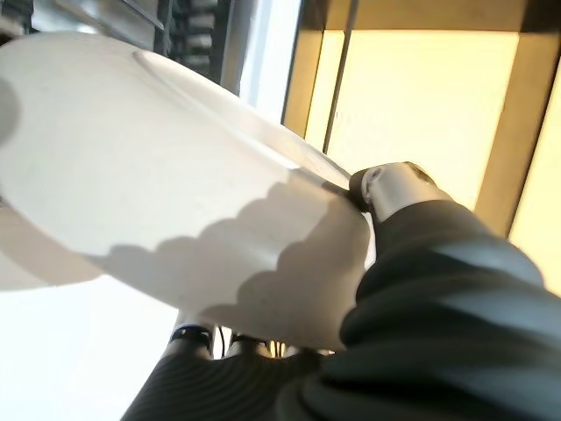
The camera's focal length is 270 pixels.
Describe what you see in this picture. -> A white plate is held by black ribbed gripper fingers with metallic tips, with a shadow cast across the plate and a brown-framed, pale yellow panelled surface behind it.
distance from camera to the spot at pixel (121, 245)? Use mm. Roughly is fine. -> about 73 mm
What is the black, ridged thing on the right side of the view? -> It looks like a finger of your own gripper, with a ribbed black covering.
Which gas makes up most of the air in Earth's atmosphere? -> Nitrogen.
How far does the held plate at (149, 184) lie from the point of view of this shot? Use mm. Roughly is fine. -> about 75 mm
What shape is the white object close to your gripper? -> Round, like a disc.
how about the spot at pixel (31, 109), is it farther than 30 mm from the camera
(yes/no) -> yes
